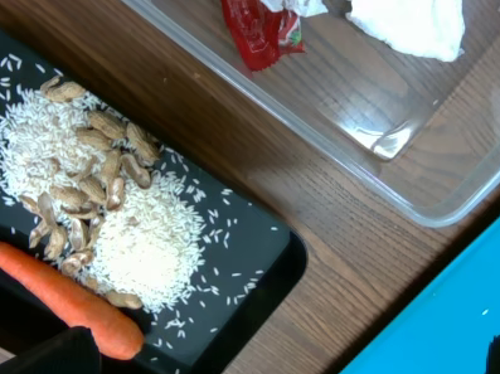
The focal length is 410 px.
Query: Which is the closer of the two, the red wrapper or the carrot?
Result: red wrapper
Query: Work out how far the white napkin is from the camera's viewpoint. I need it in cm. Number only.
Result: 25.0
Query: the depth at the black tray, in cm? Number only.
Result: 31.4
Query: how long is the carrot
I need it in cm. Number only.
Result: 12.6
